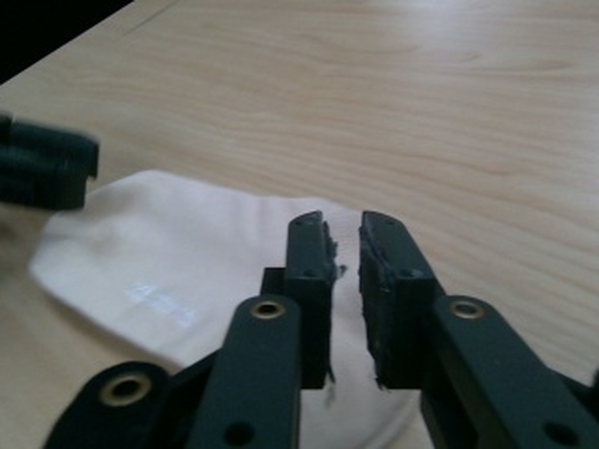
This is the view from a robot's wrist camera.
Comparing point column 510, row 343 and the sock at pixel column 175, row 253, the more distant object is the sock at pixel column 175, row 253.
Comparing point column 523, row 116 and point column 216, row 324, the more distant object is point column 523, row 116.
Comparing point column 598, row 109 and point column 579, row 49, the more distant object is point column 579, row 49.
